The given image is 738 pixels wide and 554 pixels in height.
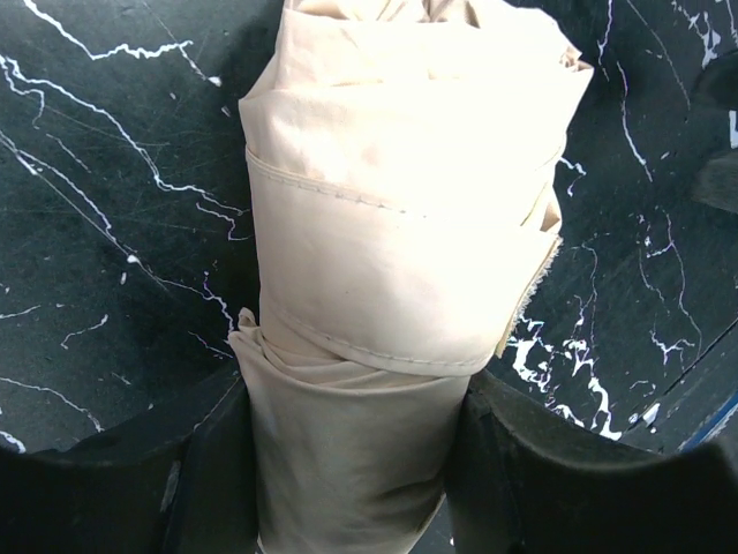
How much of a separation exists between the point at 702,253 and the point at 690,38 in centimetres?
10.2

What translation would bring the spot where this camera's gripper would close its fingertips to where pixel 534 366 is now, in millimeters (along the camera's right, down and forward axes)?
(75, 18, 61)

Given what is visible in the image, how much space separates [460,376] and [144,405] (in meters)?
0.092

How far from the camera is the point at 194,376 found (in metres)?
0.141

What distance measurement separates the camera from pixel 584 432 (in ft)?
0.261

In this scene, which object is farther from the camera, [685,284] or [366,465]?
[685,284]

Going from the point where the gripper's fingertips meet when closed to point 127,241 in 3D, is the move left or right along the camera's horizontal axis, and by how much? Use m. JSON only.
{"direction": "left", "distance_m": 0.054}

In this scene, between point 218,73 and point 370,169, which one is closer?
point 370,169

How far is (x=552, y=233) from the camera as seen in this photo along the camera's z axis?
0.101m

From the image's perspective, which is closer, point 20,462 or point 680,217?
point 20,462

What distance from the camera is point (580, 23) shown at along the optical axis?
0.156m

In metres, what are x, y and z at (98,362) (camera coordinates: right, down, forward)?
(-0.070, 0.022, 0.128)

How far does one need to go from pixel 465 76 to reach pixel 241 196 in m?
0.068

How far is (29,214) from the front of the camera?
0.108m

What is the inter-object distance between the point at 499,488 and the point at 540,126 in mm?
61

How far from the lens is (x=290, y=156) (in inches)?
3.40

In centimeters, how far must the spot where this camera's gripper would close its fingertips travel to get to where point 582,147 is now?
10.7

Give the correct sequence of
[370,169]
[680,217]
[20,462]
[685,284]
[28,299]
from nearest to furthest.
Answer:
[20,462] < [370,169] < [28,299] < [680,217] < [685,284]

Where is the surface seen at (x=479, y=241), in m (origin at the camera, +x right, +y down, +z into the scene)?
(0.020, -0.006, 0.090)

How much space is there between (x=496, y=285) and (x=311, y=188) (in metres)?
0.039

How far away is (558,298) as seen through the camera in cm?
20.1

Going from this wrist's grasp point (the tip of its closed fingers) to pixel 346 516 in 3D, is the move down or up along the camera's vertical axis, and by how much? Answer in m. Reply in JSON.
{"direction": "down", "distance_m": 0.031}

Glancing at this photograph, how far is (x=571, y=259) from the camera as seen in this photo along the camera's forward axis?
7.70 inches

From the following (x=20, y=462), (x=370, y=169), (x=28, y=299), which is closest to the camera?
(x=20, y=462)

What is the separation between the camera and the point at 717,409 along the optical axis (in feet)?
1.015

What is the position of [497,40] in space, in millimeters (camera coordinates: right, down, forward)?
(21, -39, 84)
